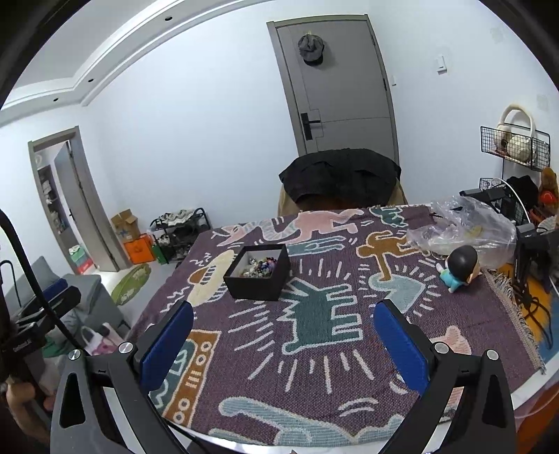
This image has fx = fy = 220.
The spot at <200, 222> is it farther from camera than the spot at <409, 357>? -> yep
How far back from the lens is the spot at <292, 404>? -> 224 mm
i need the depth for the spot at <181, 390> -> 255 mm
